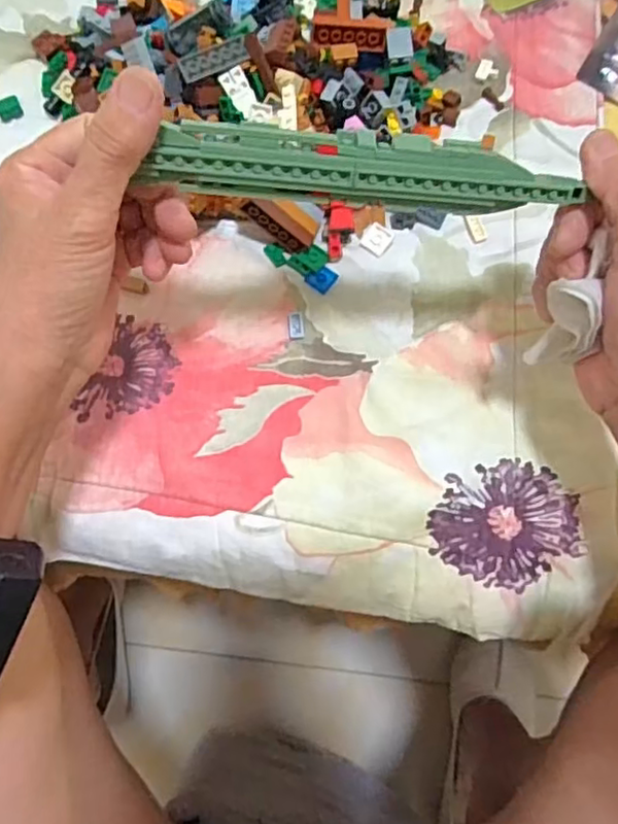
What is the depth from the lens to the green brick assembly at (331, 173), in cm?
27.6
